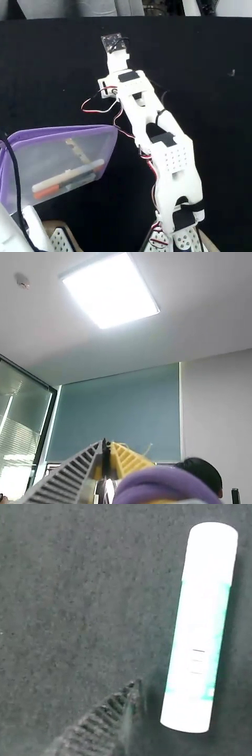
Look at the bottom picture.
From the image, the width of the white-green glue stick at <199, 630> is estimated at 0.9 inches.
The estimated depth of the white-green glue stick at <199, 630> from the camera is 5.3 inches.
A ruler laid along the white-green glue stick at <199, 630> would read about 4.0 inches.
